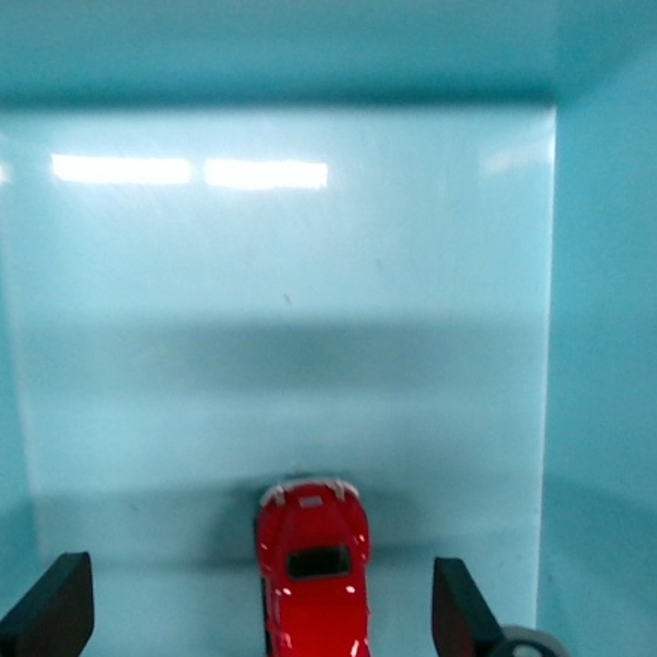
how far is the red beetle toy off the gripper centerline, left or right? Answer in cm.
1.5 centimetres right, approximately.
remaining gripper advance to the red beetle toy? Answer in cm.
4.6 centimetres from the fingertips.
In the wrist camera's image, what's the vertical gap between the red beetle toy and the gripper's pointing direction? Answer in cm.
Move 4.0 centimetres down.
